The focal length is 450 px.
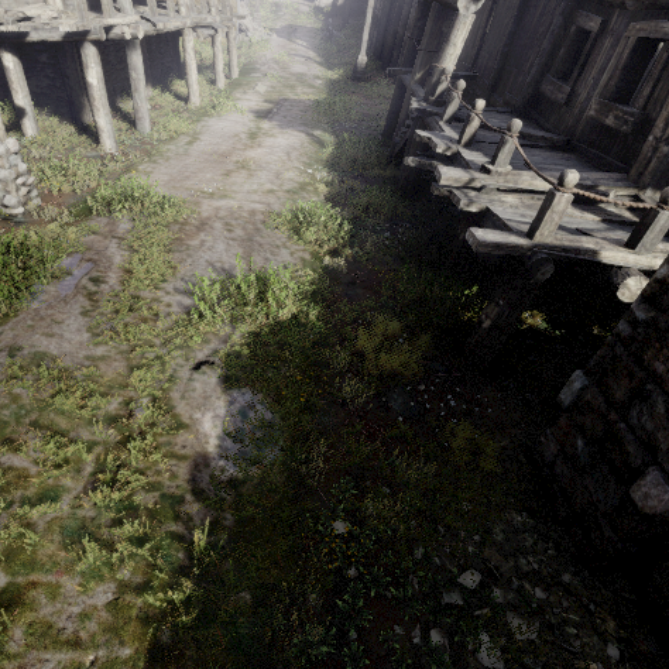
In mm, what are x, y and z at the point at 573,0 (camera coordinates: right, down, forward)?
(4839, -6830, 9690)

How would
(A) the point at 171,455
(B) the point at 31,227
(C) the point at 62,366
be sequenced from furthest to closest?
(B) the point at 31,227, (C) the point at 62,366, (A) the point at 171,455

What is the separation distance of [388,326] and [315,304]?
115cm

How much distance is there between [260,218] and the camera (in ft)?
29.6

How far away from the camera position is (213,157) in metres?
11.8

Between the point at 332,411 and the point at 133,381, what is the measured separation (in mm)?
2295

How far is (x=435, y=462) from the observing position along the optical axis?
16.0 ft

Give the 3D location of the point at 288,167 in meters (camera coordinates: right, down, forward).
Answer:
(-1.27, -4.47, 12.02)

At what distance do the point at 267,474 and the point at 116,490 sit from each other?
4.49ft

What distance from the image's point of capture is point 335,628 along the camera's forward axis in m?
3.47

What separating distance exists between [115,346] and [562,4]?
36.8 ft

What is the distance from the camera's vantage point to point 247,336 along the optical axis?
5895mm

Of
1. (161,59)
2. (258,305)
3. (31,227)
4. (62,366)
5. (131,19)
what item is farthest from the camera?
(161,59)

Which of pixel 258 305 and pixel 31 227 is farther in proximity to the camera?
pixel 31 227

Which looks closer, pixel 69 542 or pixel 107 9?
pixel 69 542

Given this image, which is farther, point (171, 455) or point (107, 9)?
point (107, 9)

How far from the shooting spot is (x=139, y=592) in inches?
129

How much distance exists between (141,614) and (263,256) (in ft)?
18.6

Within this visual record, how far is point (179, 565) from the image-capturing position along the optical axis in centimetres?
350

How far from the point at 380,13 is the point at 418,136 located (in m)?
31.4

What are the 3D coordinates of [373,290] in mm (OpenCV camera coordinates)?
(623, -752, 7726)

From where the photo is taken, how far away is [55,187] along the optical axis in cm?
888

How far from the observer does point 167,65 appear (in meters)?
19.6
